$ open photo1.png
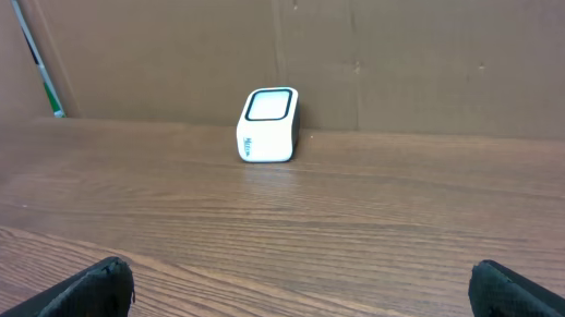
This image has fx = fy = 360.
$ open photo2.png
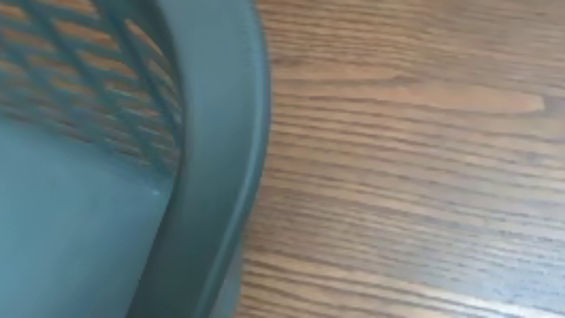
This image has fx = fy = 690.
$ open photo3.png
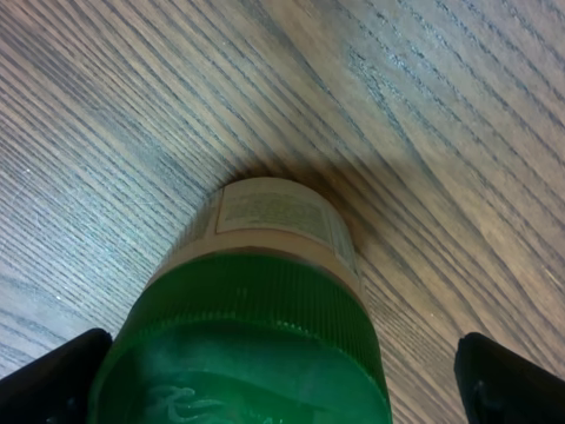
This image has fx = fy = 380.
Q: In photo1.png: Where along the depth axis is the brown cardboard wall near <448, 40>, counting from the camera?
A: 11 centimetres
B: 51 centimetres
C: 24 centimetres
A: B
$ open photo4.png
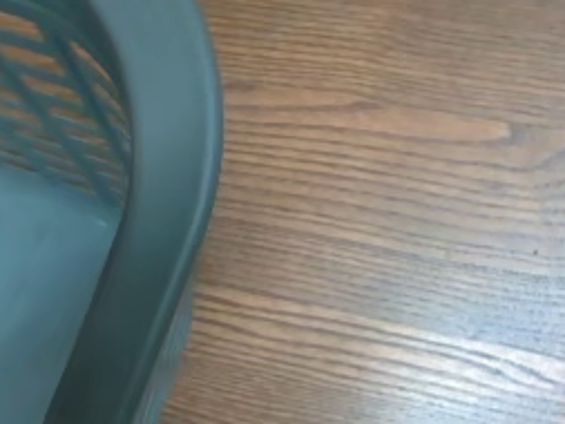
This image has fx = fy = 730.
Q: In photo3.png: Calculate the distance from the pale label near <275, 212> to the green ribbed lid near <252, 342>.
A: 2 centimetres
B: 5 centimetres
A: B
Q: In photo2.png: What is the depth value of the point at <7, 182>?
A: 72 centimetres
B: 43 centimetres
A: B
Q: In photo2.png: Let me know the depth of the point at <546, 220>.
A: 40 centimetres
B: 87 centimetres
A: A
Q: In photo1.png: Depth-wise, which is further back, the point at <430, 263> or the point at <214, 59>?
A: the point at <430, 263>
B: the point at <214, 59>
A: B
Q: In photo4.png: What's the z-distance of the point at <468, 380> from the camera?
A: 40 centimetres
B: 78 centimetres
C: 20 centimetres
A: A
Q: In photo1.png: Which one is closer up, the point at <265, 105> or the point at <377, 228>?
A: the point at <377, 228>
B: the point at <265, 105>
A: A
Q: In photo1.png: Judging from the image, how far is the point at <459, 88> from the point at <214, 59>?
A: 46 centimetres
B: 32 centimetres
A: A
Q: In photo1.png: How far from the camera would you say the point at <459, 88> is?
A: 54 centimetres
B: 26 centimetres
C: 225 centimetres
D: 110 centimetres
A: A
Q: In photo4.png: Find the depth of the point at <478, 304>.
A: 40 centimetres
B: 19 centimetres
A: A
